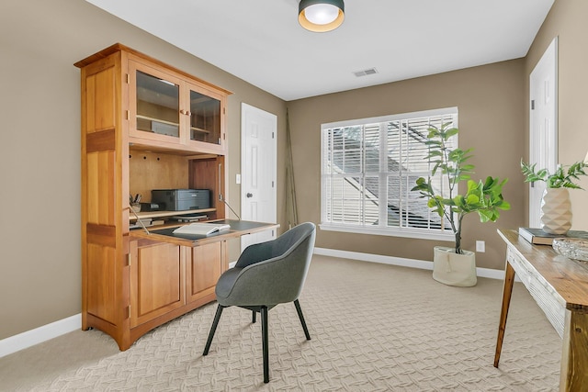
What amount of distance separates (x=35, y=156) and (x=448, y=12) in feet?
11.2

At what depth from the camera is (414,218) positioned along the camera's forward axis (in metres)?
3.85

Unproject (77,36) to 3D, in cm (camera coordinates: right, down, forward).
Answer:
(-169, -125, 219)

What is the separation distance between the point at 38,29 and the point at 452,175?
4284mm

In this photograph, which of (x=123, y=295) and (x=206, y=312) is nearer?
(x=123, y=295)

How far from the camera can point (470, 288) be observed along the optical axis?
3.07m

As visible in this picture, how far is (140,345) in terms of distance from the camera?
1.98 metres

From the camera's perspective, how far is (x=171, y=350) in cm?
192

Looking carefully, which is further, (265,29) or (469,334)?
(265,29)

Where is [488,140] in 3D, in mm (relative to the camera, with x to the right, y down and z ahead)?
(2365, -671, 3402)

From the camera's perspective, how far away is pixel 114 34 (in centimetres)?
243

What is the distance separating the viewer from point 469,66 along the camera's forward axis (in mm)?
3449

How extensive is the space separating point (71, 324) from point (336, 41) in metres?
3.42

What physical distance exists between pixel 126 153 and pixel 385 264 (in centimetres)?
345

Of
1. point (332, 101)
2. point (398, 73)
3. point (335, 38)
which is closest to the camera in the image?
point (335, 38)

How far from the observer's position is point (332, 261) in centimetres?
420

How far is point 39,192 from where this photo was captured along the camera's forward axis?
2.00 m

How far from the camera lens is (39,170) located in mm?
2002

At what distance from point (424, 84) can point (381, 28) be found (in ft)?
4.82

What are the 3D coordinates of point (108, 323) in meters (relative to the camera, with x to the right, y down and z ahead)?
(-1.35, 0.93, 2.04)

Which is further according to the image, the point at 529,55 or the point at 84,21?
the point at 529,55

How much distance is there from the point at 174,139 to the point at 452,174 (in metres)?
3.20

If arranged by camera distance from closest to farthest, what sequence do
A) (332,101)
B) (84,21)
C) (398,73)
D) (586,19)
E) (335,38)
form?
(586,19) → (84,21) → (335,38) → (398,73) → (332,101)
